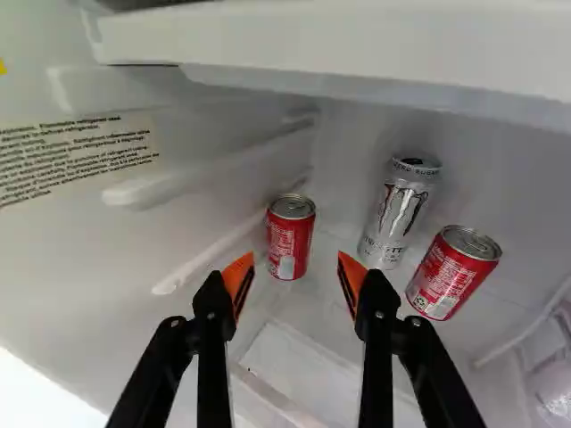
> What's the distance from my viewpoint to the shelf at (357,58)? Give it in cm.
I'd say 5.1 centimetres.
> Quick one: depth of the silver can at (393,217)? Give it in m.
Approximately 0.256 metres.
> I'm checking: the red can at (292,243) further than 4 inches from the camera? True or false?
true
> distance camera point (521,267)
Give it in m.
The depth is 0.272 metres.
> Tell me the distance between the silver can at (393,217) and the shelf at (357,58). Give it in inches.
Around 9.1 inches.
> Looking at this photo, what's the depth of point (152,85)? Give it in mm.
I'd say 119 millimetres.
